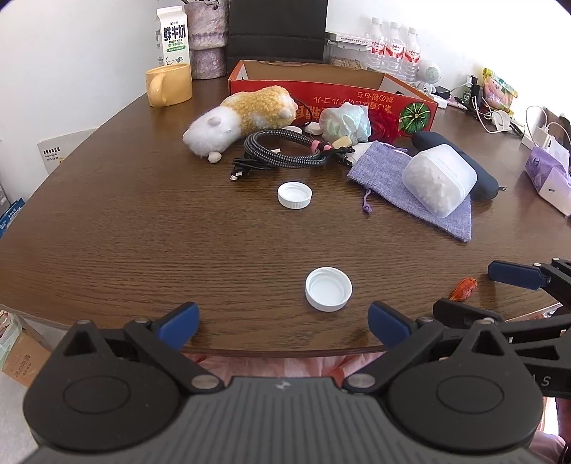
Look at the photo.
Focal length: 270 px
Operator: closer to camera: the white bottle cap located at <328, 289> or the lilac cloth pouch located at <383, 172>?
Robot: The white bottle cap is in front.
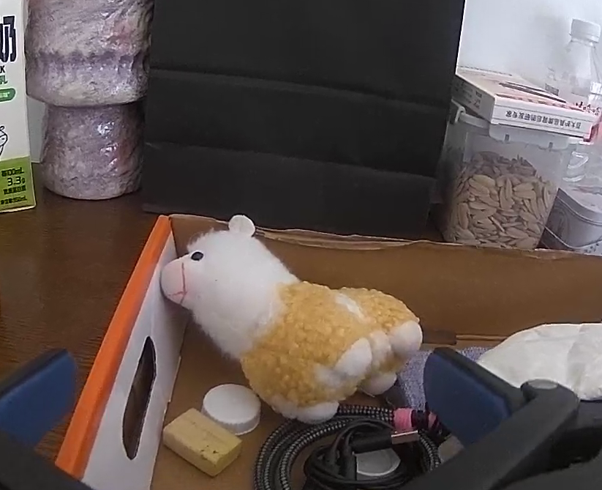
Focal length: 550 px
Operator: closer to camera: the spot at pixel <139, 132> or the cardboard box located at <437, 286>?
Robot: The cardboard box located at <437, 286> is in front.
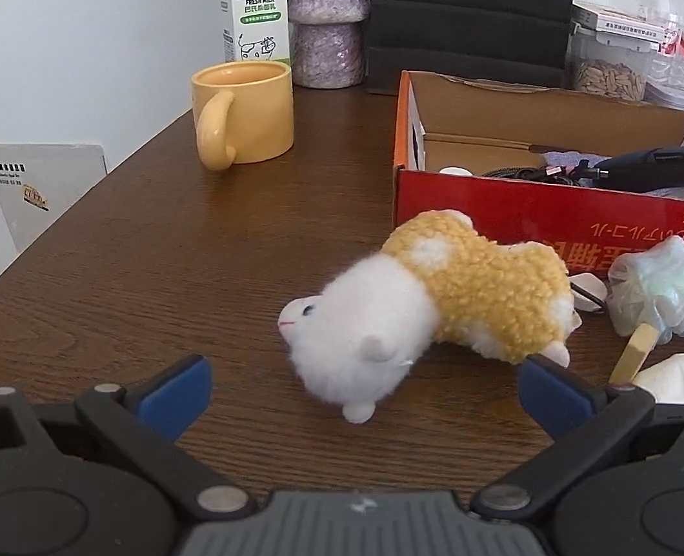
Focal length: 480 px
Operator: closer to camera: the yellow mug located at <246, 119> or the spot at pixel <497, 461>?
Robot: The spot at pixel <497, 461> is in front.
